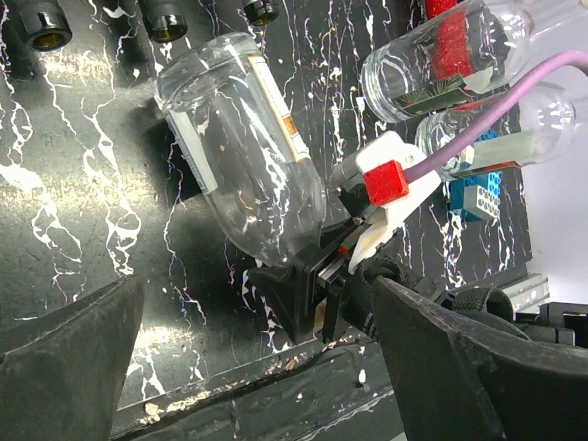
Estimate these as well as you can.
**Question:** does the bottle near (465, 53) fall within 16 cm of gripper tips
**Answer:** no

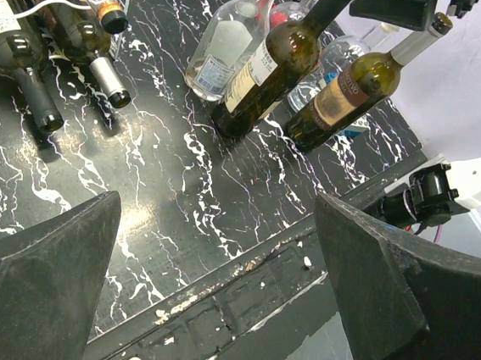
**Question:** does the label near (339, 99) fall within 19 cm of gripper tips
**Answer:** no

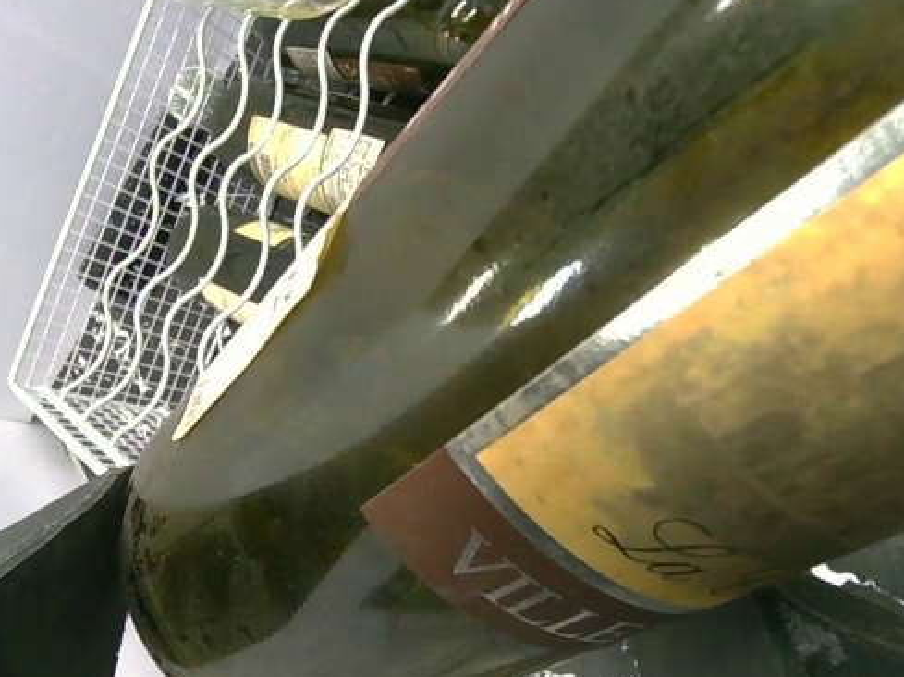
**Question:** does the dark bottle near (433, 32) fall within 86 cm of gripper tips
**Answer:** yes

